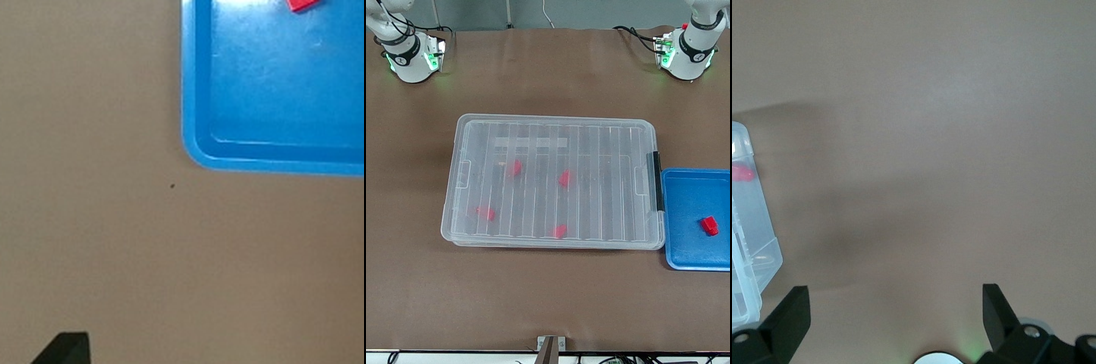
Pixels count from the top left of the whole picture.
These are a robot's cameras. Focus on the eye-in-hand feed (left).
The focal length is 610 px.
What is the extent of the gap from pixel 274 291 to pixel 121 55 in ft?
0.997

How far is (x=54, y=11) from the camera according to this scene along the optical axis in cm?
66.3

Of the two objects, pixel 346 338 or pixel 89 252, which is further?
pixel 89 252

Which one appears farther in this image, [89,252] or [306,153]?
[89,252]

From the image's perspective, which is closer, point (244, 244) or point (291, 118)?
point (291, 118)

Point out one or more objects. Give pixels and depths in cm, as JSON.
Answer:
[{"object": "blue tray", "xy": [317, 160], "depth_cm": 60.7}]

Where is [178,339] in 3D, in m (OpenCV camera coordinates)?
(-0.001, 0.179, 0.715)

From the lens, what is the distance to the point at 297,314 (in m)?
0.673

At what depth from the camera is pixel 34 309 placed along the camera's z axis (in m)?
0.750

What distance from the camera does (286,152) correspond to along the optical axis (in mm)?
623

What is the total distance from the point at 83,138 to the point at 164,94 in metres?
0.103

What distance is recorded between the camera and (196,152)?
634mm

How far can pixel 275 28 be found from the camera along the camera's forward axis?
60.7 centimetres

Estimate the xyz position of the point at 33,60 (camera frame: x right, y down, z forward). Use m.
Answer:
(-0.154, -0.131, 0.681)

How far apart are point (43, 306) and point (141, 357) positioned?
0.414 feet

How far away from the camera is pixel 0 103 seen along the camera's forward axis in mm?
701

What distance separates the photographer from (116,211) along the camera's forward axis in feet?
2.289

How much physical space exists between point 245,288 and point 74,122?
10.23 inches
